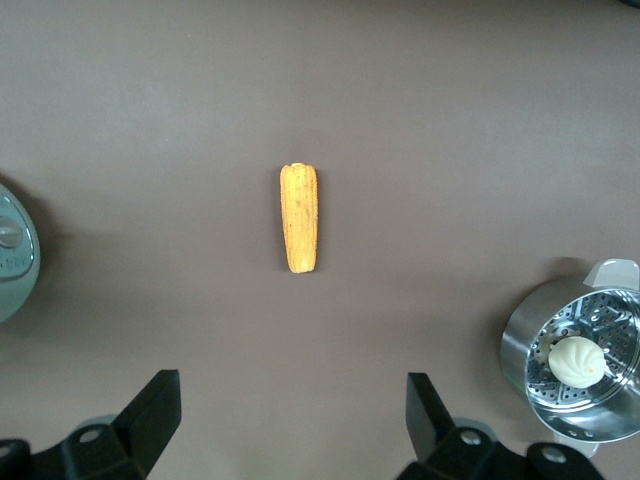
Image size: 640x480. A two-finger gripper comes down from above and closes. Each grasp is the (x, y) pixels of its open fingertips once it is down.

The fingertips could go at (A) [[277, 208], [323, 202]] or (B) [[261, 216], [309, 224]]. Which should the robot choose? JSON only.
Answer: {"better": "A", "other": "finger_hits_object"}

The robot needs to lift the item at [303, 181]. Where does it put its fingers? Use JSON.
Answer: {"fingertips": [[276, 218], [324, 217]]}

